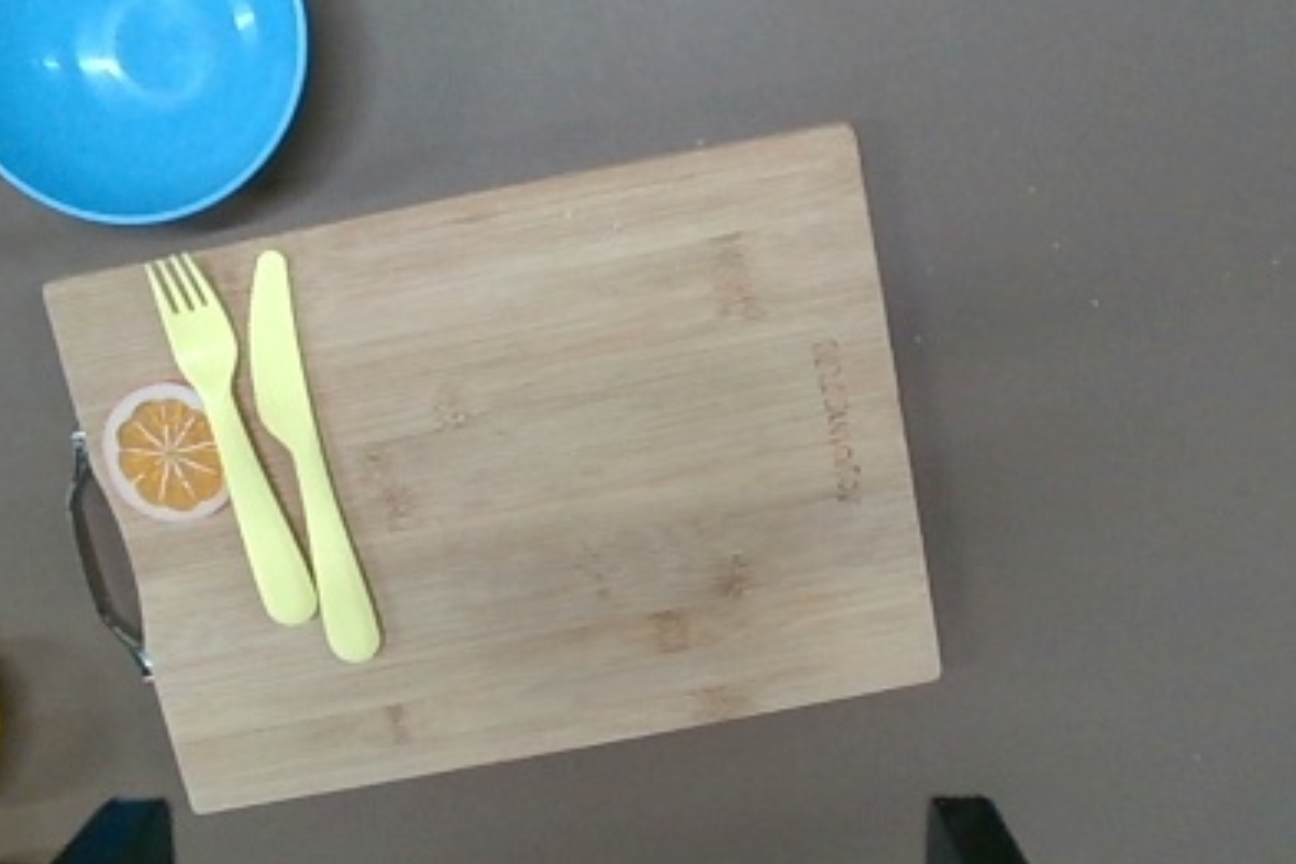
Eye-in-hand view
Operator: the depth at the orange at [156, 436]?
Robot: Approx. 0.52 meters
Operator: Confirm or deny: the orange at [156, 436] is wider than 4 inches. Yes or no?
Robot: No
